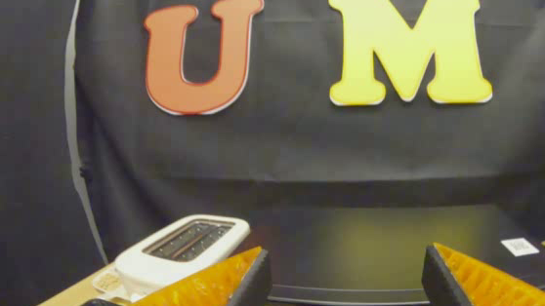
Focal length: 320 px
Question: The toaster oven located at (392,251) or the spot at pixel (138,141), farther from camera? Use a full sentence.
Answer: Of the two, the toaster oven located at (392,251) and the spot at pixel (138,141), the farther is the spot at pixel (138,141).

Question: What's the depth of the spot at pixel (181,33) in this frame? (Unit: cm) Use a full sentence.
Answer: The spot at pixel (181,33) lies at roughly 68.2 cm from the camera.

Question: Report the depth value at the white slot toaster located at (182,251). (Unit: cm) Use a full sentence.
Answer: As far as I can tell, the white slot toaster located at (182,251) is 36.6 cm from the camera.

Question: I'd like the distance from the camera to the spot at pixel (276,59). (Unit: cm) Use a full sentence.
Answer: Along the camera's viewing axis, the spot at pixel (276,59) is 63.3 cm out.

